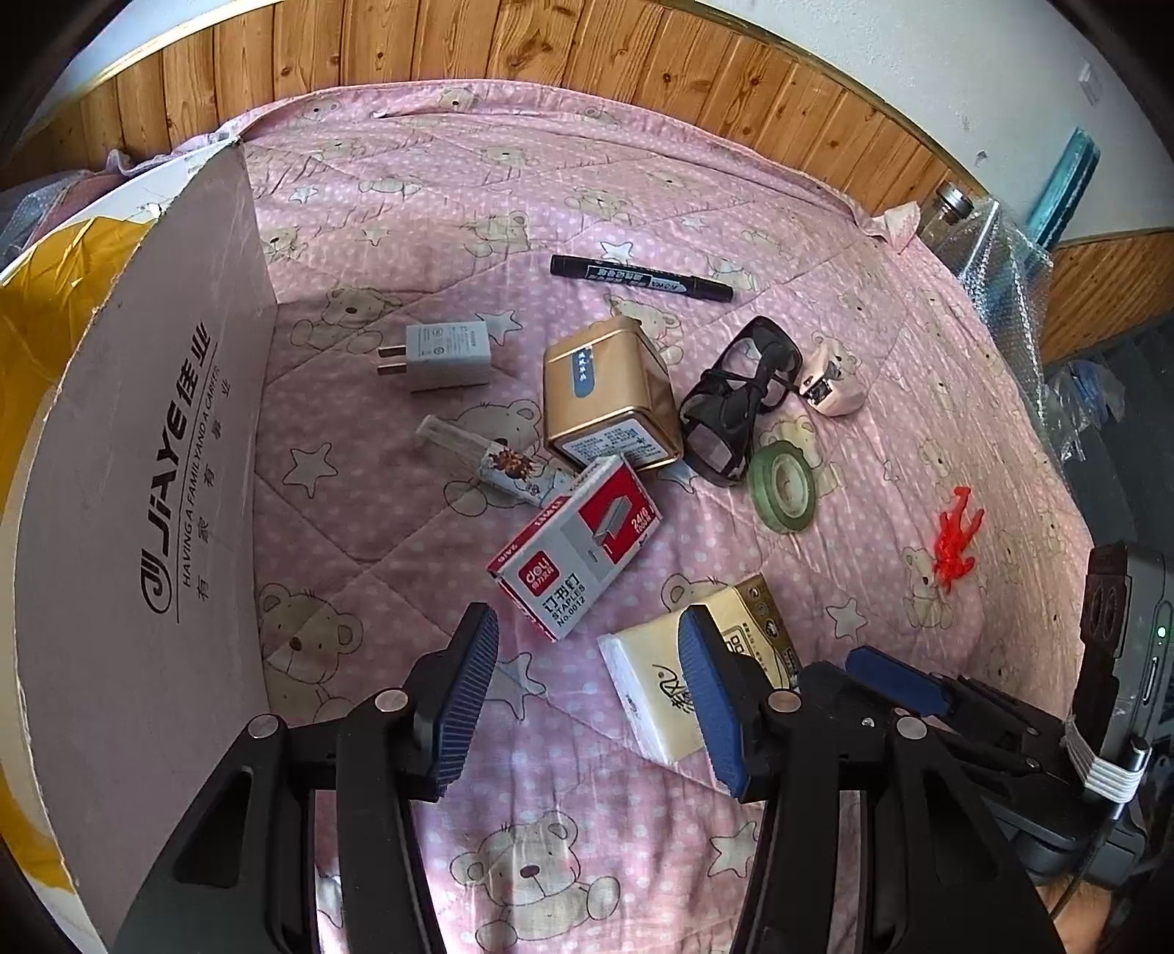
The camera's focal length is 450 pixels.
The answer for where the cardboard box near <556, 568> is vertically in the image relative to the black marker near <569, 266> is down.
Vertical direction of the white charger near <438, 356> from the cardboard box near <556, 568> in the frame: up
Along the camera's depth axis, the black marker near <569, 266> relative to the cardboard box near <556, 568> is farther.
